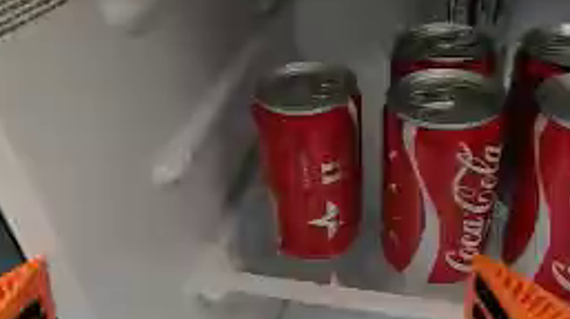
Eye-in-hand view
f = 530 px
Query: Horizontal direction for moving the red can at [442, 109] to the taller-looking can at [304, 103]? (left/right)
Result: left
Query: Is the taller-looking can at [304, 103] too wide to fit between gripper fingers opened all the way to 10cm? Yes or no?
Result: no
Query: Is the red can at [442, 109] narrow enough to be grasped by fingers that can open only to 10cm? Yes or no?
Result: yes
